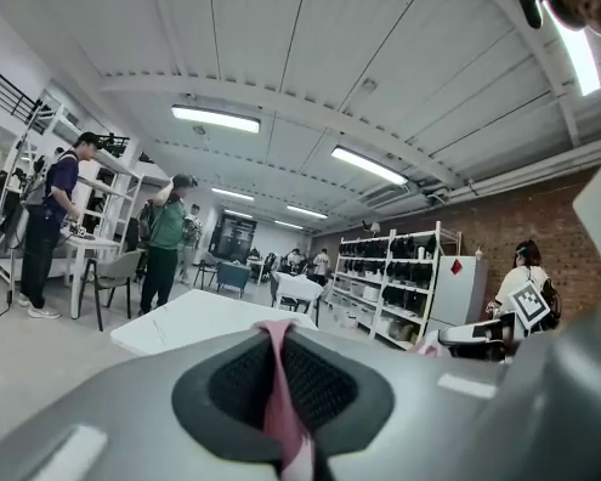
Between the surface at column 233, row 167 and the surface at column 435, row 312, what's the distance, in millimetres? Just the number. 4800
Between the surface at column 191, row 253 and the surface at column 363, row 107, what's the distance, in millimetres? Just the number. 3950
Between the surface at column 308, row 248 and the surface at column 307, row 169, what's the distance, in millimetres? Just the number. 3154
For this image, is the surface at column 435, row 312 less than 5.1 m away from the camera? Yes
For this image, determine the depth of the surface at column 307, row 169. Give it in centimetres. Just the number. 372.2
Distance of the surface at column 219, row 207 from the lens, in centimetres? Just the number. 506.0
